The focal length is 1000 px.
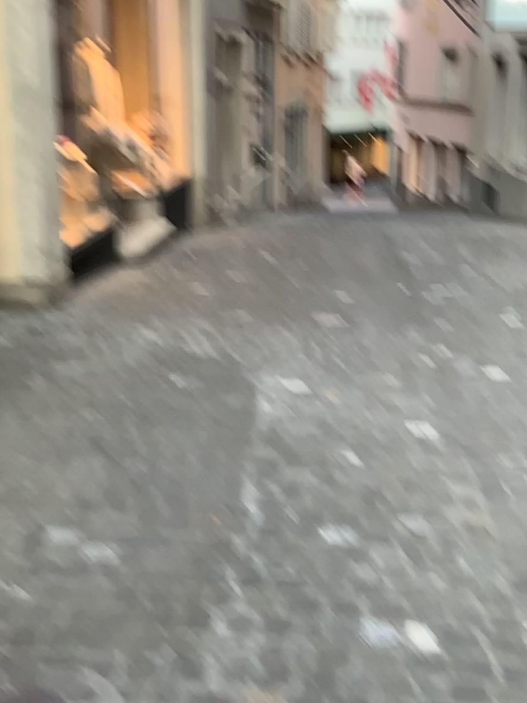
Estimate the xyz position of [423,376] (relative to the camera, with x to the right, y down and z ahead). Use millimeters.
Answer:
(782, 125, 4862)

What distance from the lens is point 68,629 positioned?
8.37 feet

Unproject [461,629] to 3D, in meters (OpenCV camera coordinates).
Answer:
(0.51, 0.72, 2.60)

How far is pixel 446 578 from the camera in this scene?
9.38 ft

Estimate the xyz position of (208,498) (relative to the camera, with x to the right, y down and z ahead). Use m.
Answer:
(-0.18, 0.49, 3.35)

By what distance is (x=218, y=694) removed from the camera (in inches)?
90.6

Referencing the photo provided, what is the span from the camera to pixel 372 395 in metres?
4.55

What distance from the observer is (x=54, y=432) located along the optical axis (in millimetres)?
3903

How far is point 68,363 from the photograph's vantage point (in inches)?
190

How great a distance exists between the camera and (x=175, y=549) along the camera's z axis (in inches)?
117

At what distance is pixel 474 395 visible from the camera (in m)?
4.56

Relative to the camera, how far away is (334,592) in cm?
276
